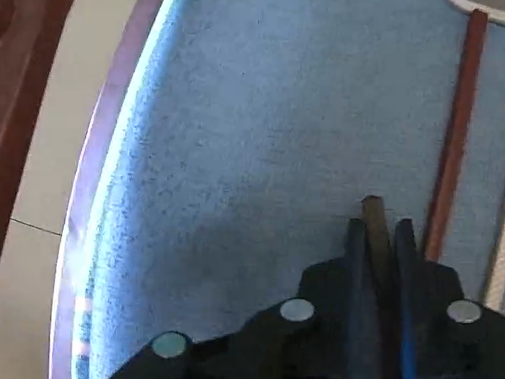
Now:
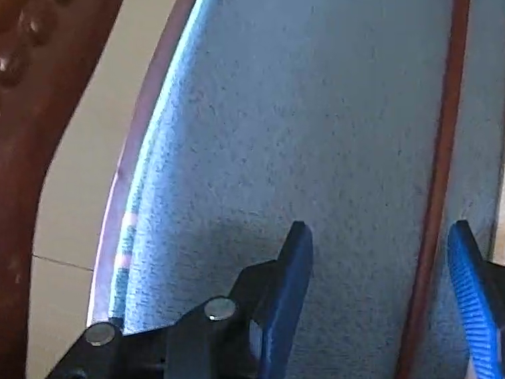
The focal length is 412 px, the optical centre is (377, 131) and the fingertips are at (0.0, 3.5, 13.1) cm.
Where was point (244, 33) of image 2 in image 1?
[227, 36]
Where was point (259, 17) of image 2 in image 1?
[244, 21]
